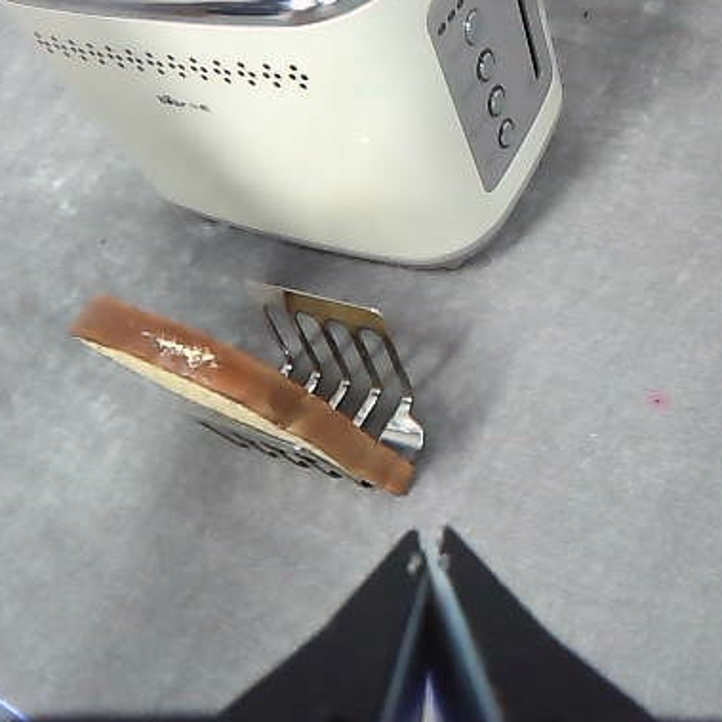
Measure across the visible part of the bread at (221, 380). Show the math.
Actual span ≈ 16.1 cm
Opposite edges: (82, 310), (413, 476)
Span in the image = √((413 - 82)² + (476 - 310)²) = 370 px
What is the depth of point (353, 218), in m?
0.43
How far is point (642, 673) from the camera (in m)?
0.34
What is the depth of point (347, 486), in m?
0.42
